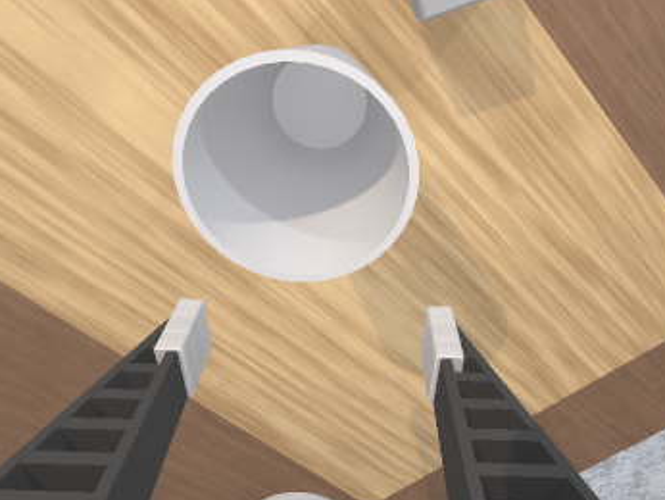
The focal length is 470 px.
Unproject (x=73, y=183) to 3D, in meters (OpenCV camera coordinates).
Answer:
(-0.142, -0.037, 0.264)

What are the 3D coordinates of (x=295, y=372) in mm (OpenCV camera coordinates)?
(-25, 85, 330)

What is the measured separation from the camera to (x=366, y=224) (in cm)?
17.0

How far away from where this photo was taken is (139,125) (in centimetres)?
24.5

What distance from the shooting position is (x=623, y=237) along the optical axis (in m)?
0.26

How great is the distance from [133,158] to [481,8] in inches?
7.49

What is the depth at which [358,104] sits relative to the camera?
22.9 centimetres

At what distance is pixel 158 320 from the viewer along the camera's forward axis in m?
0.31

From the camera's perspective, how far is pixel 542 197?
253mm

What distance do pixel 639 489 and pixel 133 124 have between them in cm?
218.7

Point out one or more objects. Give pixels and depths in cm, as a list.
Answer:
- cup (296,164): 22.3 cm

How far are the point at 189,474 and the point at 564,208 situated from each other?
35.2 cm

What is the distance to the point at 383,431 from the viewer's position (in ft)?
1.18

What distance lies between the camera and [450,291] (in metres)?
0.29
